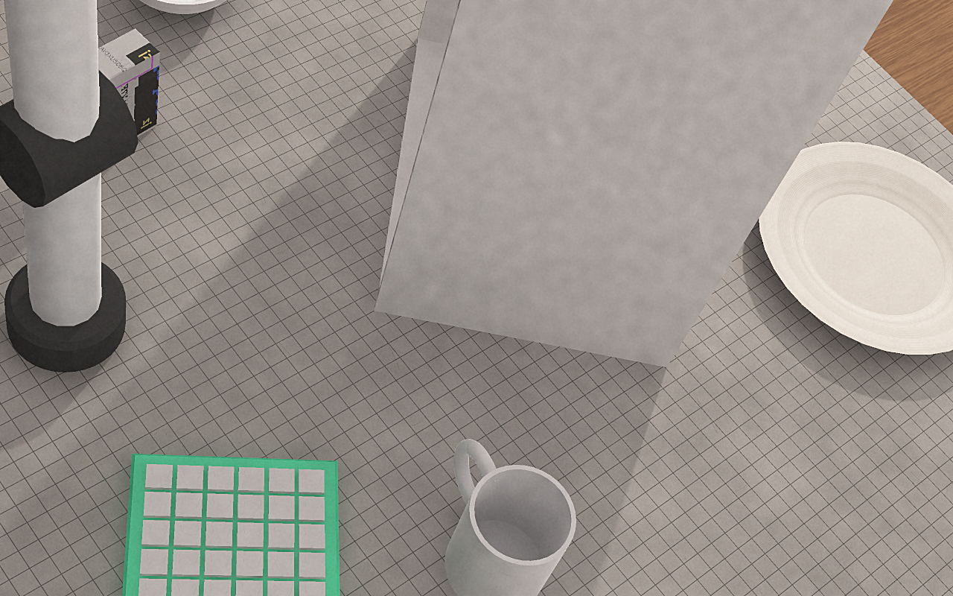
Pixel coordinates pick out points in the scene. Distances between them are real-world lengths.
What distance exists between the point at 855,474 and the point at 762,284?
16.5 centimetres

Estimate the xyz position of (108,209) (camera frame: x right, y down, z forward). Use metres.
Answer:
(-0.260, -0.062, 1.030)

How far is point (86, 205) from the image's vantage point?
0.838 m

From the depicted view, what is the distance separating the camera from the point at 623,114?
33.12 inches

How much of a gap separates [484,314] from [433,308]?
36 mm

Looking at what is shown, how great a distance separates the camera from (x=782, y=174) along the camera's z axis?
0.872m

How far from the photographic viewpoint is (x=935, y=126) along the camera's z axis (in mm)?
1254

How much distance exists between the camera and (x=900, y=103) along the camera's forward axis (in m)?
1.261

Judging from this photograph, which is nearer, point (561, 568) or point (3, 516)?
point (3, 516)

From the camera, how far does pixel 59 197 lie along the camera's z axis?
0.821 m

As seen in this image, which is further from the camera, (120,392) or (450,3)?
(450,3)

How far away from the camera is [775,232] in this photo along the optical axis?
1.130 meters

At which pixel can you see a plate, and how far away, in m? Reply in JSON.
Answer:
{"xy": [867, 245], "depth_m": 1.156}

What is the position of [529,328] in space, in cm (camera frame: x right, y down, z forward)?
(3.8, 2.2, 103.1)

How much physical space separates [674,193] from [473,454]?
203mm

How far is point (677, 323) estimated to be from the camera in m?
1.009

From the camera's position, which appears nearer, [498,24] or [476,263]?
[498,24]

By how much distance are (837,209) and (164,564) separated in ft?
1.989
